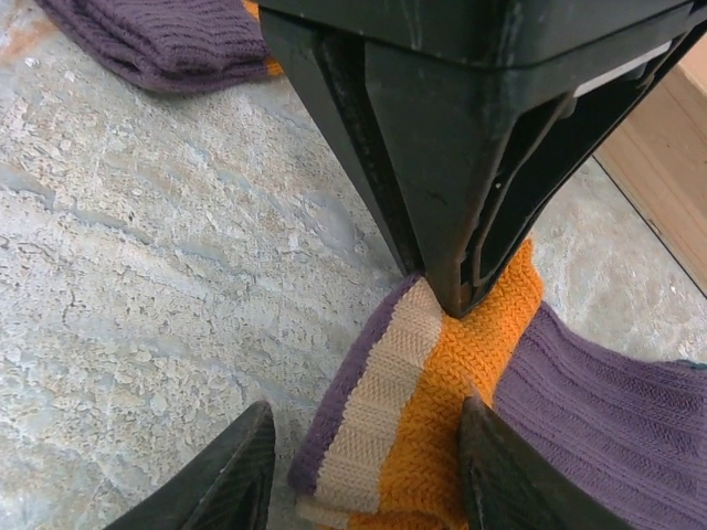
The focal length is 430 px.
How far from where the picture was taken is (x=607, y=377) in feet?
0.431

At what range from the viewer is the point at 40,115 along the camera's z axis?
0.122 metres

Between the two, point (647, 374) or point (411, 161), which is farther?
point (647, 374)

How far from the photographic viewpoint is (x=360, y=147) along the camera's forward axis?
74 mm

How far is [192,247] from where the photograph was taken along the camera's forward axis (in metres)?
0.121

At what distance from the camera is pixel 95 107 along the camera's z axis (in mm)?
129

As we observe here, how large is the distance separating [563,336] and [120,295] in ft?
0.414

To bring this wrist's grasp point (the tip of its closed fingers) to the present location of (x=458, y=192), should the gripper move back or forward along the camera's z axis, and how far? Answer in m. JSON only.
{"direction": "back", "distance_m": 0.035}

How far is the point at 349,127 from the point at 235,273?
6.6 centimetres

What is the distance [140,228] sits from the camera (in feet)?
0.388

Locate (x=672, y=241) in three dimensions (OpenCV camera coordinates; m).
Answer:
(0.145, -0.011, 0.197)

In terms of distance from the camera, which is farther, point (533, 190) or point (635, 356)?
point (635, 356)

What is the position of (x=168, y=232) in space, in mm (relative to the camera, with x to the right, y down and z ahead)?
(-53, -9, 120)

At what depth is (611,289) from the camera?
0.573 feet

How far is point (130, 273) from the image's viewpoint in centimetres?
11.2

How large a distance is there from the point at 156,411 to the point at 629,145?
217 mm

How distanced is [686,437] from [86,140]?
0.648ft

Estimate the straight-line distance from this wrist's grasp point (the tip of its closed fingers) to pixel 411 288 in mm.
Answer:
32

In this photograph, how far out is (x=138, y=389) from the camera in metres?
0.101

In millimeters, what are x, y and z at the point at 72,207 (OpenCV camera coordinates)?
(-76, -16, 114)

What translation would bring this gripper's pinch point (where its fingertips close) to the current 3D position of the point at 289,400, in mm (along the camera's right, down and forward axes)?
(-20, 0, 17)

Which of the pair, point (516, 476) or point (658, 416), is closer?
point (516, 476)

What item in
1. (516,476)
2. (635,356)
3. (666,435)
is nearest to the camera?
(516,476)

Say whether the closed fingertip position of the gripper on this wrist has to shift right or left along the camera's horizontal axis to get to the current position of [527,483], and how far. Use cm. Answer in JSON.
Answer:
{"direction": "right", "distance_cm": 2.1}

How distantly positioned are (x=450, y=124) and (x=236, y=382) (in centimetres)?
8.6

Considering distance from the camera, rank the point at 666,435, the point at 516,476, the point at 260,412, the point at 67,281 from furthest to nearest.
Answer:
the point at 666,435, the point at 67,281, the point at 260,412, the point at 516,476
